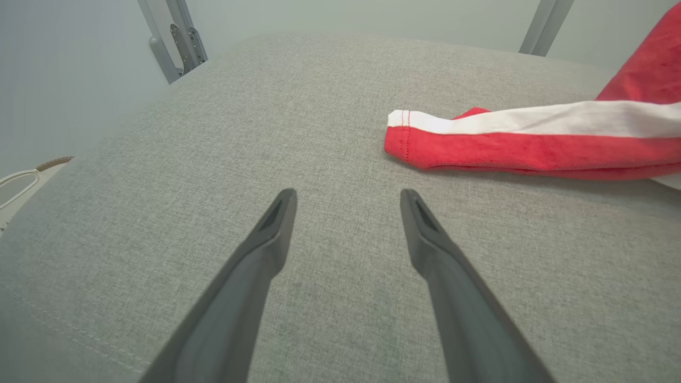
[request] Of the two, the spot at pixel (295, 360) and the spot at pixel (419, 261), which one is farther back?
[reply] The spot at pixel (295, 360), it's more distant.
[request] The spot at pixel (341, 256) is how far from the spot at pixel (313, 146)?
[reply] I get 9.2cm.
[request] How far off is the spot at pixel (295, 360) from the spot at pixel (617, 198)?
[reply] About 22.7cm, straight-line.
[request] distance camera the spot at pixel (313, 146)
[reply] Estimated at 20.5cm.
